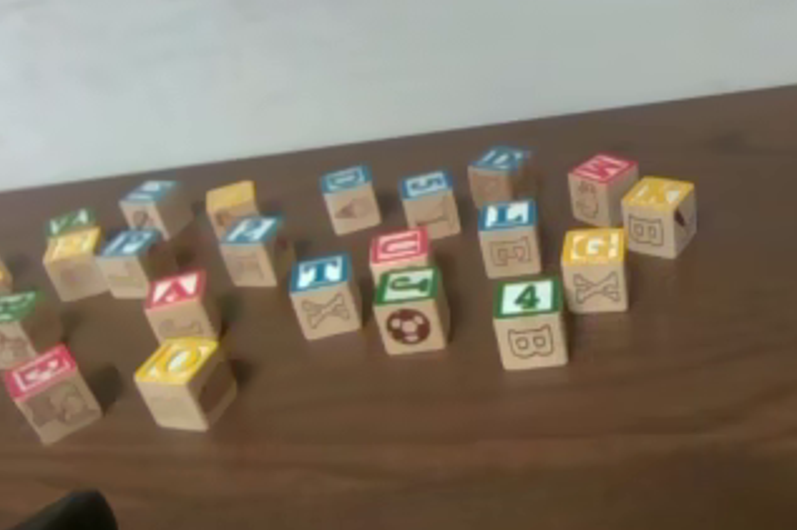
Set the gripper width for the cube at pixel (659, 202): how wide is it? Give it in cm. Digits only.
3.8
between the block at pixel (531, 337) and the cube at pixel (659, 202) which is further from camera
cube
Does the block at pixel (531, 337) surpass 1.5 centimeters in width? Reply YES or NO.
YES
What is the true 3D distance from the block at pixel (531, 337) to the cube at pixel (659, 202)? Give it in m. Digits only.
0.109
